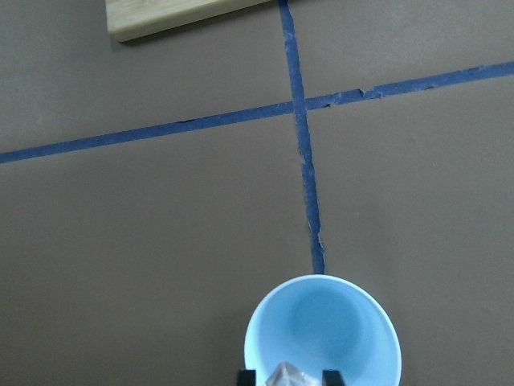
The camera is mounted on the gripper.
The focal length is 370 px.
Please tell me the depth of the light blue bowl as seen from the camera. 10.2 inches.
